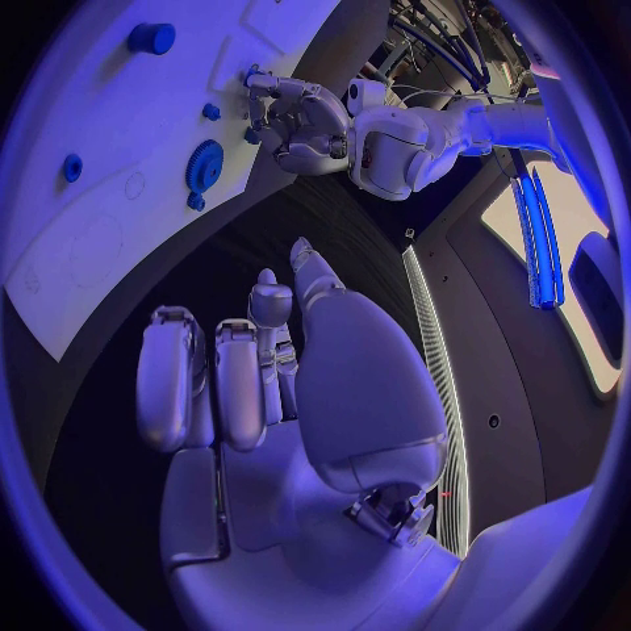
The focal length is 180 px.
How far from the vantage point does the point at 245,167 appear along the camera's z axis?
0.28 metres

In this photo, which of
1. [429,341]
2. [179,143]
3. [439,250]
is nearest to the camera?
[179,143]

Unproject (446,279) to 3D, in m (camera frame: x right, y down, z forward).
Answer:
(1.627, -0.342, 1.742)

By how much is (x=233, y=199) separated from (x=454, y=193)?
353.9cm

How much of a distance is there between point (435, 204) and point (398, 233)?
81.1 centimetres

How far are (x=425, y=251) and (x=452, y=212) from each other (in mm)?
765

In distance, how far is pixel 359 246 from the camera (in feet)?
5.44

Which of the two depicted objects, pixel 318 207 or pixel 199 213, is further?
pixel 318 207

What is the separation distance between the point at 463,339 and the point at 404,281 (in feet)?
3.38

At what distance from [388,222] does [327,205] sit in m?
1.51

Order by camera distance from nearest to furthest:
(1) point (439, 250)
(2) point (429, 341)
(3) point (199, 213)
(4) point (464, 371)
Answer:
(3) point (199, 213), (4) point (464, 371), (2) point (429, 341), (1) point (439, 250)

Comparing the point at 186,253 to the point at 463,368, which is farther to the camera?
the point at 463,368

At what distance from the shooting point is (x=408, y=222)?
2.58 m

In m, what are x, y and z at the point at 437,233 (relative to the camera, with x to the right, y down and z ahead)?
(1.985, -1.024, 2.252)

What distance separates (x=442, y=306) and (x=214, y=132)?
215.5 centimetres

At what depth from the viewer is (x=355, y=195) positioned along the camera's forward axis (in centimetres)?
252.9

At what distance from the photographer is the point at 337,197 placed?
2.03 meters

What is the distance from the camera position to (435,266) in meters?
2.00

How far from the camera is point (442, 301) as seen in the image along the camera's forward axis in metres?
1.66

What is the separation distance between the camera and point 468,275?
1457 mm

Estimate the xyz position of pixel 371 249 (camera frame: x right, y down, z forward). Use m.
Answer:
(0.683, -0.590, 1.863)

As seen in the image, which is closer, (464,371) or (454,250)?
(464,371)

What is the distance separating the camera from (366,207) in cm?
258.4
